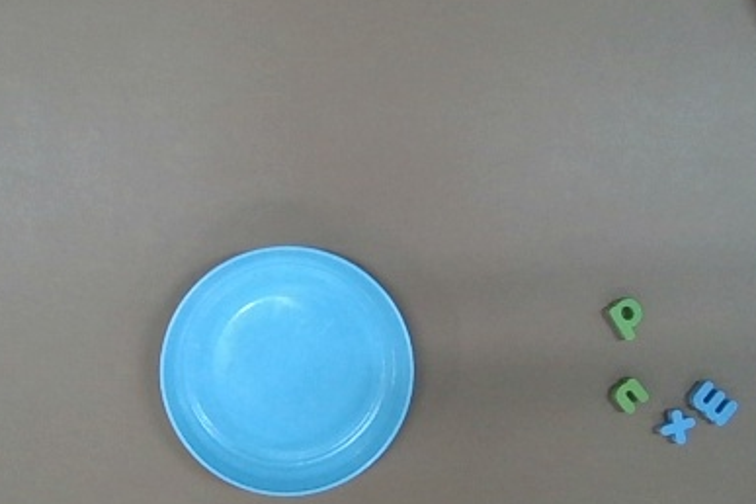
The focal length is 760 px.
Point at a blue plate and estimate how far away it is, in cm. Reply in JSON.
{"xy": [288, 368], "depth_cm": 61.9}
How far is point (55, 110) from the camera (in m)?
0.603
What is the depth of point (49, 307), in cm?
61.5
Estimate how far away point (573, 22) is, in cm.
61.2
